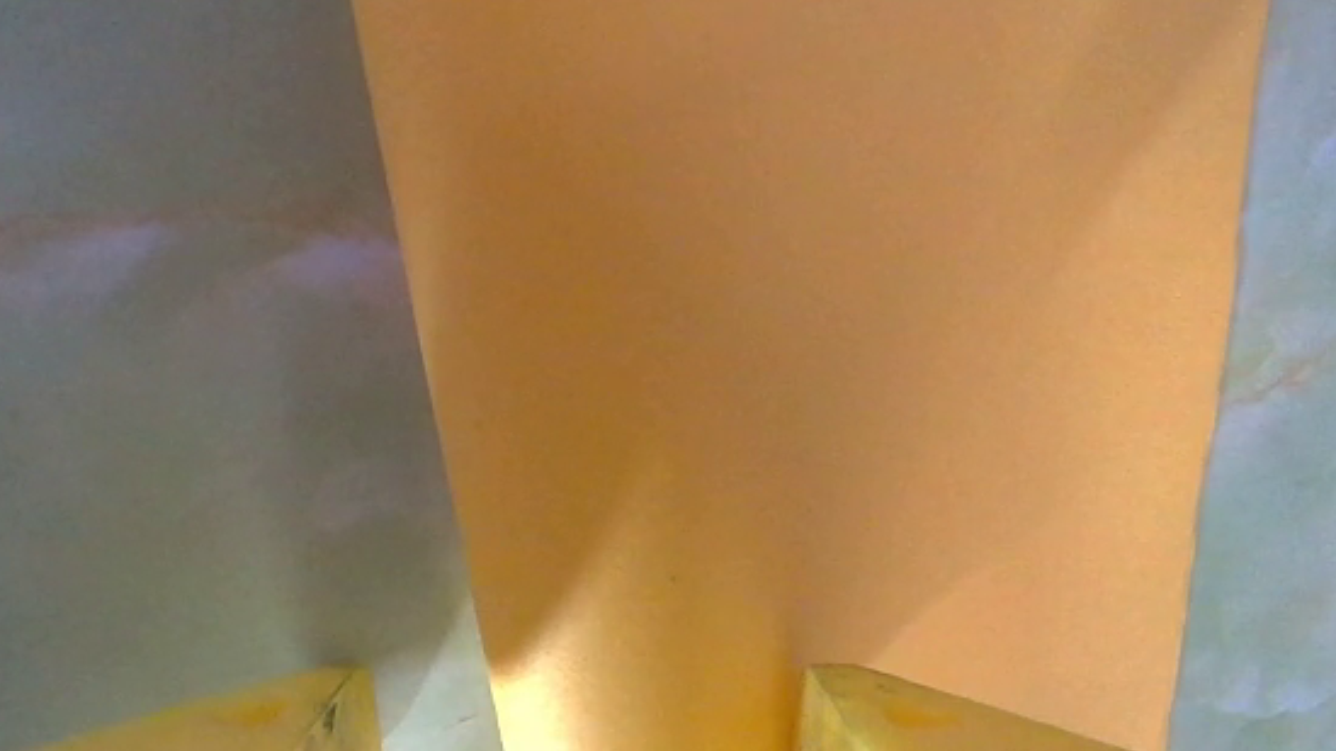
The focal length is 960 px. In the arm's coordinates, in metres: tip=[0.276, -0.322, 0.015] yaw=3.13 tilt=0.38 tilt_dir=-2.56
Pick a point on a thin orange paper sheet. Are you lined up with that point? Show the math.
Thin orange paper sheet: at (814, 98)
Where the gripper would land: (577, 646)
Error right in the image ≈ 0.022 m
Error up in the image ≈ 0.053 m
Image right, in the arm's axes = (cos(yaw), sin(yaw)) = (cos(3.13), sin(3.13)) = (-1.000, 0.012)
Image up, in the arm's axes = (-sin(yaw), cos(yaw)) = (-0.012, -1.000)
Move = error right × image right + error up × image up = 0.022 × (-1.000, 0.012) + 0.053 × (-0.012, -1.000) = (-0.023, -0.053) m
Goal = tip + move = (0.276, -0.322) + (-0.023, -0.053) = (0.253, -0.375) m
Length of the move = √((-0.023)² + (-0.053)²) = 0.058 m
Lined up (within 0.02 m)? 0.058 ≥ 0.02, so no
